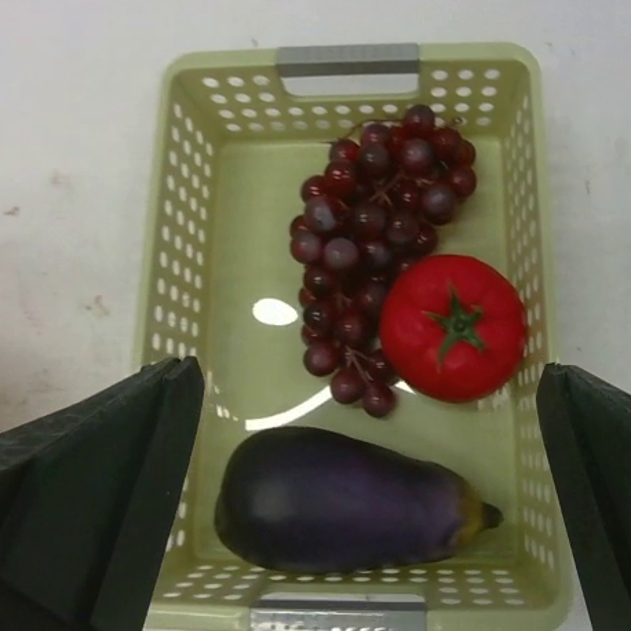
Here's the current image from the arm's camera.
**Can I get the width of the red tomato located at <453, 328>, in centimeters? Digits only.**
7.8

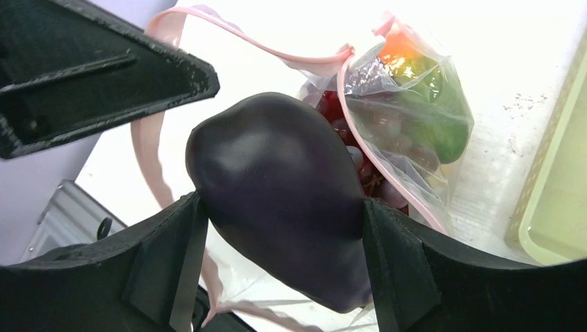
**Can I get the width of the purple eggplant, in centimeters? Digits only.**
6.5

